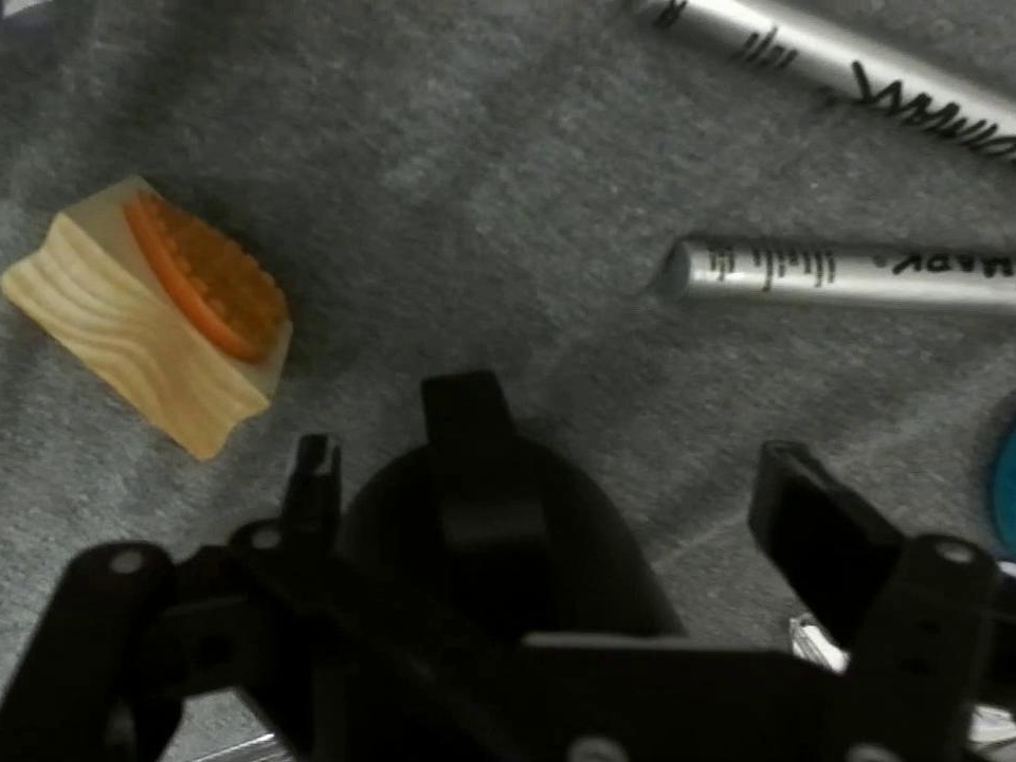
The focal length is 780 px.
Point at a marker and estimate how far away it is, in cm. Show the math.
Position in the image: (869, 276)
Edges: (871, 305), (874, 247)
Span in pixels = √((874 - 871)² + (305 - 247)²) = 58 px
Physical span ≈ 1.5 cm
Depth = focal length × physical span / span in pixels = 780 × 1.5 / 58 = 20.2 cm
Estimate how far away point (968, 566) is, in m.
0.11
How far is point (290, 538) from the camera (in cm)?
11.5
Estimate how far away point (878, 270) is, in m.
0.19
